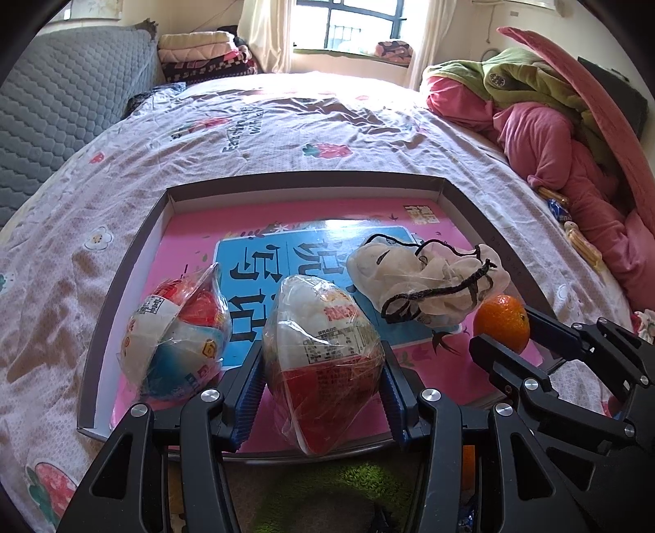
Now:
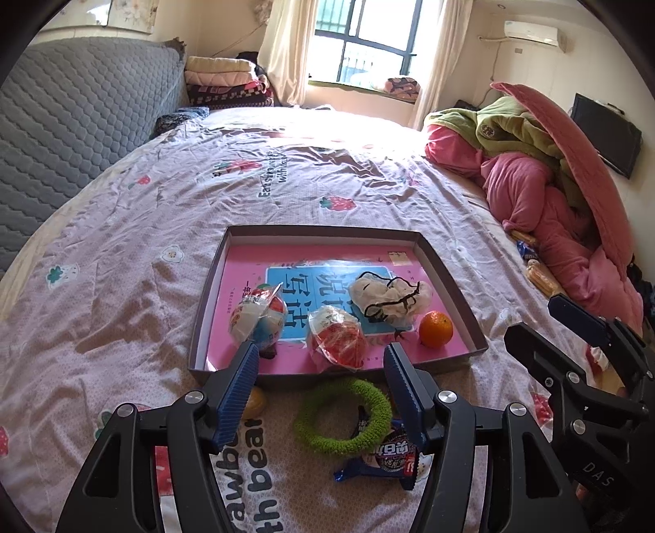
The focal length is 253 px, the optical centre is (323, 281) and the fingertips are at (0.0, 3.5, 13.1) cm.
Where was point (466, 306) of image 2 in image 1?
[532, 283]
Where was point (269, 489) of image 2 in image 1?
out of view
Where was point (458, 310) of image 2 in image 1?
[519, 290]
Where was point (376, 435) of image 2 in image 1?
out of view
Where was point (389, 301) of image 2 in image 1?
[438, 286]
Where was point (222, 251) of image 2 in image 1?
[155, 222]
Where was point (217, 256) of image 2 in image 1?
[145, 231]
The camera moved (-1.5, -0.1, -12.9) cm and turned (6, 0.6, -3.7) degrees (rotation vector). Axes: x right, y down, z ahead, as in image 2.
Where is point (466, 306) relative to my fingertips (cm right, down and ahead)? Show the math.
Match in image 1: (532, 283)
Lens distortion: too large to triangulate
Depth by eye ≈ 27.9 cm
Right of the camera ≈ 17.7 cm
Down from the camera ≈ 3.1 cm
From the fingertips = (right, down, depth) − fingertips = (17.7, 3.1, 27.9) − (0.0, 3.5, 13.1) = (17.7, -0.4, 14.8) cm
If I closed now, would that point be between the fingertips? no
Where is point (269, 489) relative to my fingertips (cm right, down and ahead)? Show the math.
Match in image 1: out of view, so can't triangulate
Depth by eye ≈ 15.1 cm
Right of the camera ≈ -4.4 cm
Down from the camera ≈ 16.9 cm
From the fingertips = (right, down, depth) − fingertips = (-4.4, 16.9, 15.1) − (0.0, 3.5, 13.1) = (-4.4, 13.4, 2.0) cm
If I closed now, would that point be between the fingertips? no
